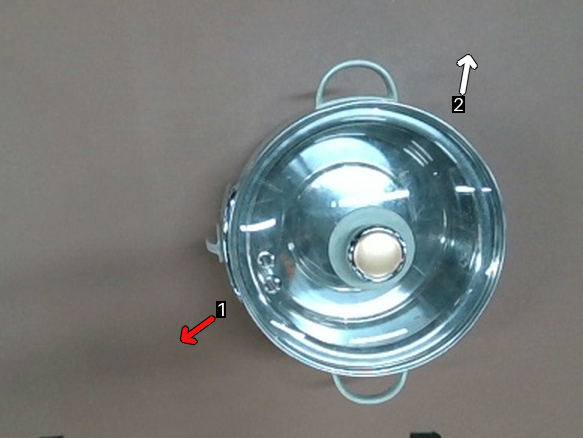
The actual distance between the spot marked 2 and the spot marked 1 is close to 43.1 cm.
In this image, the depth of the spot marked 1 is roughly 63.8 cm.
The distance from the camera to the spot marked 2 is 61.7 cm.
